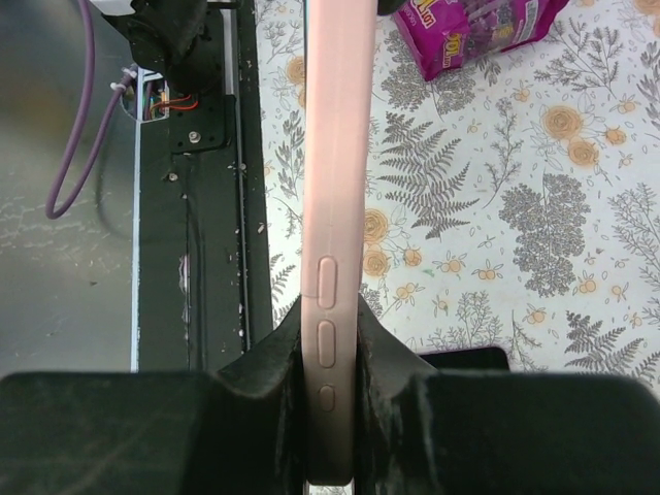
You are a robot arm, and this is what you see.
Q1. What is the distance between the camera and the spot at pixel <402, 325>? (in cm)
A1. 41.4 centimetres

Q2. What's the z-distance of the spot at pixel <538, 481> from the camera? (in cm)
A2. 2.9 centimetres

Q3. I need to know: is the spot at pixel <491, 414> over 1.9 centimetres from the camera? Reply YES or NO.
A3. YES

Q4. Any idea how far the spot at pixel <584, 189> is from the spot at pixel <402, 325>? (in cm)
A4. 23.7 centimetres

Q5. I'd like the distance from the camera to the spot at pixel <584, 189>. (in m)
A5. 0.418 metres

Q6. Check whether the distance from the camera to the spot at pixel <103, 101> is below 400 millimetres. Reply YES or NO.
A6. NO

